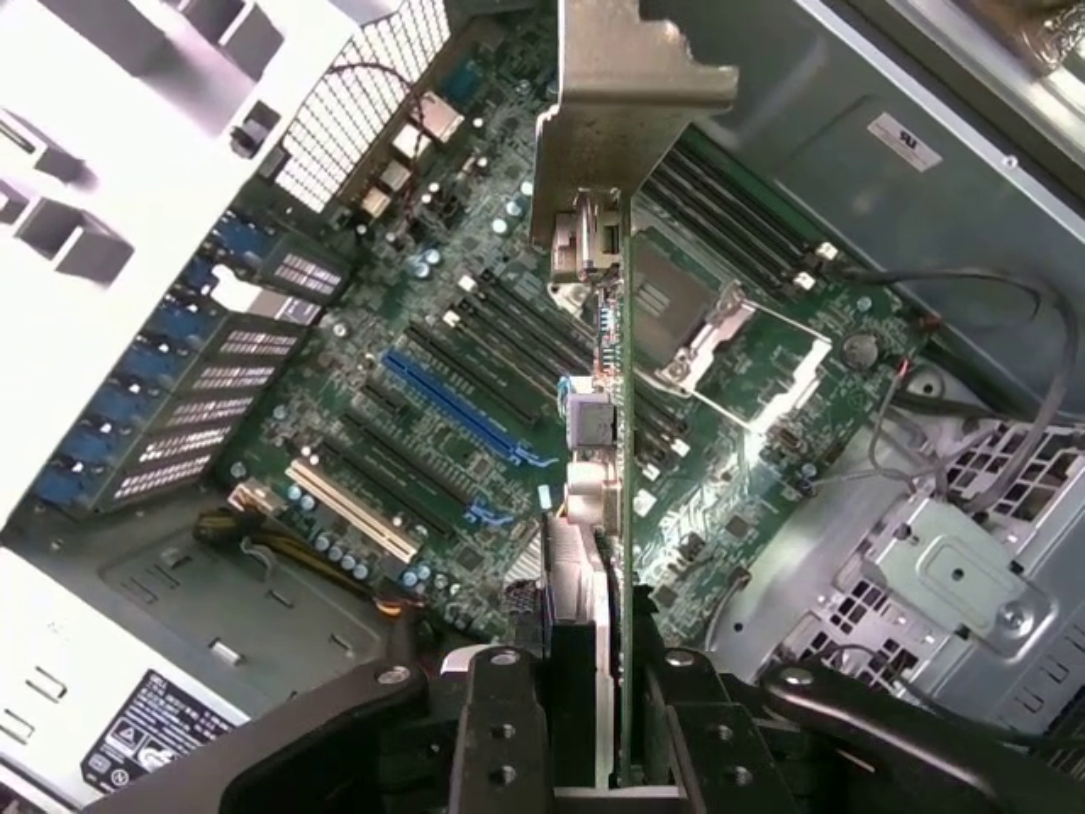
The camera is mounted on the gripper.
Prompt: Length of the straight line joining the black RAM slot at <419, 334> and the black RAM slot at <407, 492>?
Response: 9.0 cm

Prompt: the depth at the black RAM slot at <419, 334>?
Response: 37.0 cm

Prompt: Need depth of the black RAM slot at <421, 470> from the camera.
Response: 37.9 cm

